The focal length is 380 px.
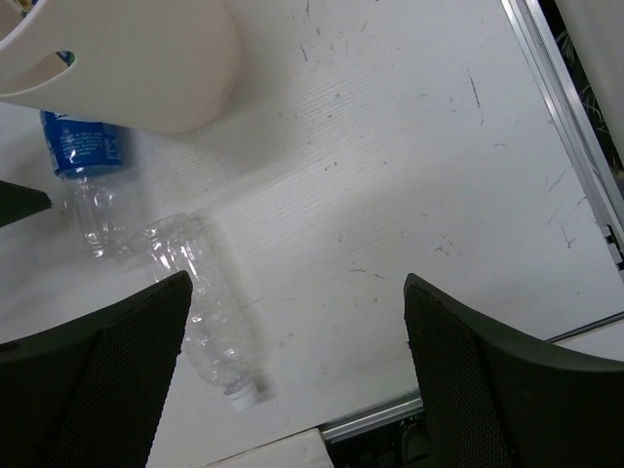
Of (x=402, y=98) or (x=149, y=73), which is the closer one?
(x=149, y=73)

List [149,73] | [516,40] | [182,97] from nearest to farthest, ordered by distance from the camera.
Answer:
1. [149,73]
2. [182,97]
3. [516,40]

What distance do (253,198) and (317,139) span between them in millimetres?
92

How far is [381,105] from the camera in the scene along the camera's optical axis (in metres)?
0.384

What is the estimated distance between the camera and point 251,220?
1.361 ft

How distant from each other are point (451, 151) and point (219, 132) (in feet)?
0.794

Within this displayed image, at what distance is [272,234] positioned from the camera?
41.3 centimetres

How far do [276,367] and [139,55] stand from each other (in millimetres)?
328

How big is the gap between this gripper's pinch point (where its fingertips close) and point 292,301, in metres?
0.273

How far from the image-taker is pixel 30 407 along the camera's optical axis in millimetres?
66

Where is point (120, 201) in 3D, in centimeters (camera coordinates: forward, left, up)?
(43.2, 21.8, 4.4)

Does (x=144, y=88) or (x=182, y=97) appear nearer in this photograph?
(x=144, y=88)

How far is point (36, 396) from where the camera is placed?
68 millimetres

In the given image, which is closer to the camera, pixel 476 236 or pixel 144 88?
pixel 144 88

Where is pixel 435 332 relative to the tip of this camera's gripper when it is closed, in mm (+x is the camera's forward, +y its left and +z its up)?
(-41, -41, -10)

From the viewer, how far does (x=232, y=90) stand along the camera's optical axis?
0.399 m

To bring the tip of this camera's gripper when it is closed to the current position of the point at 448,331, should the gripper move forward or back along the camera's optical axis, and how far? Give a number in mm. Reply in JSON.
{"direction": "back", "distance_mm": 51}

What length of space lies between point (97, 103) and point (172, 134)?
0.155m

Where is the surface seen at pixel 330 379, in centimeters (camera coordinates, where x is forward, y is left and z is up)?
(42.0, -2.0, -15.4)

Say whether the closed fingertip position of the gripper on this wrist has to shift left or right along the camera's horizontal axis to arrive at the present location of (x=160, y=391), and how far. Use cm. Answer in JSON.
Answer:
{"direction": "left", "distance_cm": 4.3}

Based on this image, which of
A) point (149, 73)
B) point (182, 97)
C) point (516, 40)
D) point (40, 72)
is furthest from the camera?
point (516, 40)

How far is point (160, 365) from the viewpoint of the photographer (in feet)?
0.397

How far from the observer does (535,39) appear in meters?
0.361

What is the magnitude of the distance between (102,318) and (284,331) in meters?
0.335

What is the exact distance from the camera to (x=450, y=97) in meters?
0.374

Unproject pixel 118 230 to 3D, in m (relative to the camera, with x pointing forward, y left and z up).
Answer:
(0.436, 0.223, 0.011)

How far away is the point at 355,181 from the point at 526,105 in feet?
0.587
